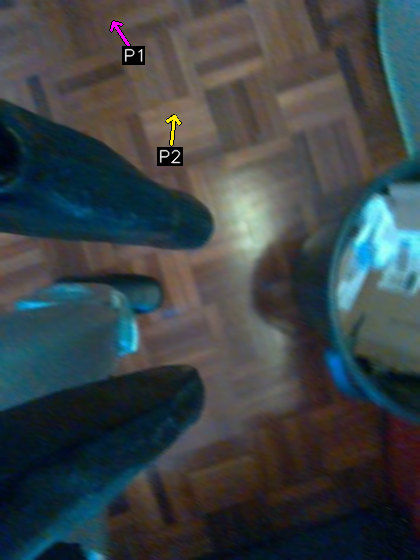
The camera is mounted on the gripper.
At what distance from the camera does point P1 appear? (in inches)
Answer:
Somewhere near 25.1 inches.
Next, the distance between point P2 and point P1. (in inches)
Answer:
Around 7.9 inches.
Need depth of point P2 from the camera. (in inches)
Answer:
25.2 inches.
